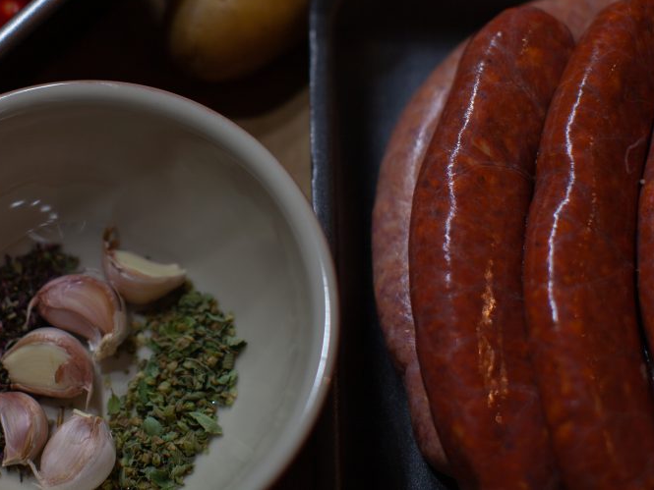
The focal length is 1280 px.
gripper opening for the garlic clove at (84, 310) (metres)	0.02
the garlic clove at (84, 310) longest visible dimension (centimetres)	3
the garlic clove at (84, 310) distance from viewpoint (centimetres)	39
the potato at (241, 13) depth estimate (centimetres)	44
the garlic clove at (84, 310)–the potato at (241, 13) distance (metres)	0.12
